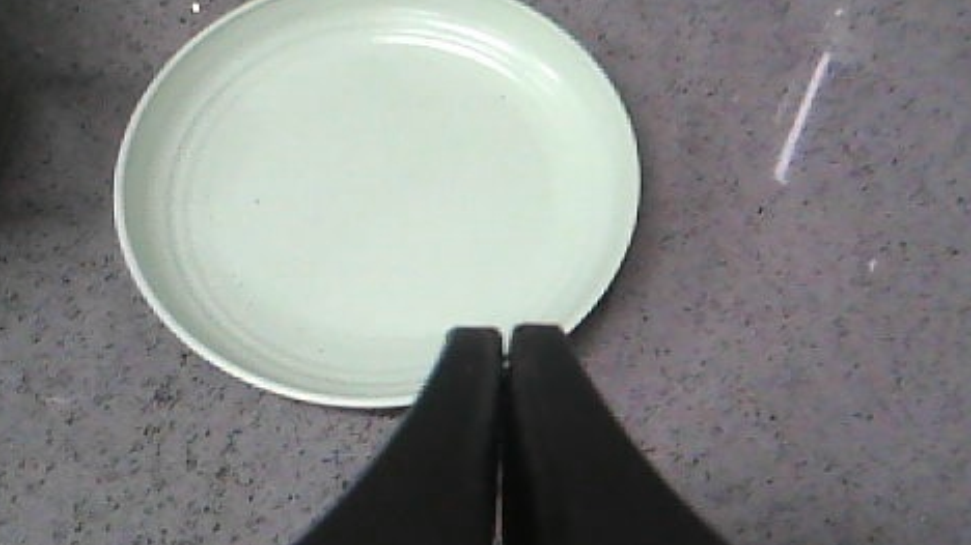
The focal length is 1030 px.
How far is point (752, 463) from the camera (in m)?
0.366
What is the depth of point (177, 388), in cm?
36.8
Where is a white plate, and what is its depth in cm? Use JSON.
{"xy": [380, 162], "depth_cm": 41.8}
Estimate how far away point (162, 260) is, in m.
0.377
